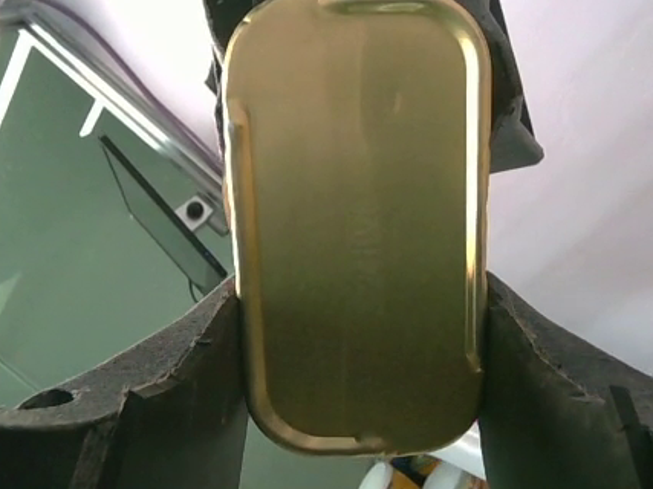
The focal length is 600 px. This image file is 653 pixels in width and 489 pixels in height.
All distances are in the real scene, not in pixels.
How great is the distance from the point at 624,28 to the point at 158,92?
56.1 cm

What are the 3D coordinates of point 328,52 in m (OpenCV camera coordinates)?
(0.000, -0.034, 0.106)

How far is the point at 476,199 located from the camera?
112 mm

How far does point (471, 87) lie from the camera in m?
0.106

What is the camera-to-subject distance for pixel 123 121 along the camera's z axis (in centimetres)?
81.9

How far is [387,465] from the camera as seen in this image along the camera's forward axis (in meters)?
0.844

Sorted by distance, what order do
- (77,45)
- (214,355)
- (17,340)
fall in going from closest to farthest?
(214,355), (77,45), (17,340)

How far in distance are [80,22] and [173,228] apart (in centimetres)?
31.8

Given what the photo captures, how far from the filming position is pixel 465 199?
0.365 feet

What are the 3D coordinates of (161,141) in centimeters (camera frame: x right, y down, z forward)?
(-21.3, -13.5, 78.7)

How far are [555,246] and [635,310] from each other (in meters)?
0.125

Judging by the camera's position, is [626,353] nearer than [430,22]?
No

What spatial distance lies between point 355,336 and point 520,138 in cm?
8.1

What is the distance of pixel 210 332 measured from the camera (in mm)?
104

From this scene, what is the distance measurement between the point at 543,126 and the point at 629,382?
1.976 ft

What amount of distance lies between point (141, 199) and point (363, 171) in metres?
0.659

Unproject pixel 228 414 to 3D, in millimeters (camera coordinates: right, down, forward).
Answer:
(-18, 31, 112)

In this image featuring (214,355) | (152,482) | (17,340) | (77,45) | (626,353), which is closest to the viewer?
(152,482)

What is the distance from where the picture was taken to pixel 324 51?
106 mm

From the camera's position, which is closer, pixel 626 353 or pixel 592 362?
pixel 592 362

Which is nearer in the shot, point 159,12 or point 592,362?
point 592,362

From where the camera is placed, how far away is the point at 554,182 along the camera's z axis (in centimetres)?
65.3

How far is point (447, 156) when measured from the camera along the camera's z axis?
109mm
